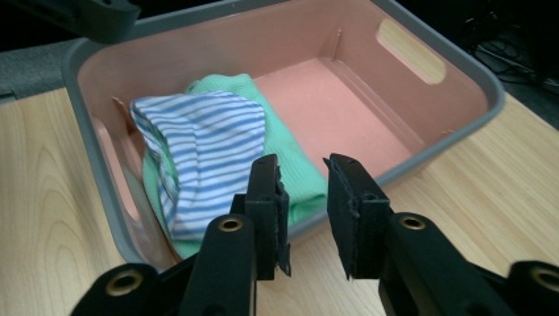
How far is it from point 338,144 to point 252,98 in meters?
0.09

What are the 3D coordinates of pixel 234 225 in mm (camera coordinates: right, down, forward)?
(-11, 17, 70)

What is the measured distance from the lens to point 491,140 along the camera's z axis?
0.30 m

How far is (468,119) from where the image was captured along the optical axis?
0.748 ft

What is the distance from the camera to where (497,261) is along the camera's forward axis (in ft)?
0.75

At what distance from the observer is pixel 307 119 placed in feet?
0.95

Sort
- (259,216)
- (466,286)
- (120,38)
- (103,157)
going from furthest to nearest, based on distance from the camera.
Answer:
1. (103,157)
2. (120,38)
3. (259,216)
4. (466,286)

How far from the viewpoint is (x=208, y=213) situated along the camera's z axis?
0.20m

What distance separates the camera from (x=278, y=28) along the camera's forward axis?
0.28 metres

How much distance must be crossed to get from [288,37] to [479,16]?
147.5cm

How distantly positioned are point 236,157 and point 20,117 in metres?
0.22

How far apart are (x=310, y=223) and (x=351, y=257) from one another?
5.6cm

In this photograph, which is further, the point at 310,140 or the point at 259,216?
the point at 310,140

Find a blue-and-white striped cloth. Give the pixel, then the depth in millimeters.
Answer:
(198, 152), 229 millimeters

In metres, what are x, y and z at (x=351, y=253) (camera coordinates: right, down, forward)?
(0.020, 0.026, 0.077)

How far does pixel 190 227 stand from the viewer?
0.20m

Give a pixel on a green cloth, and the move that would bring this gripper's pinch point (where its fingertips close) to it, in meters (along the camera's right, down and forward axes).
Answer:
(290, 163), offset (0.000, -0.002, 0.111)

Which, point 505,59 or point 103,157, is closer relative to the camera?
point 103,157

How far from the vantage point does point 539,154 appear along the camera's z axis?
11.61 inches
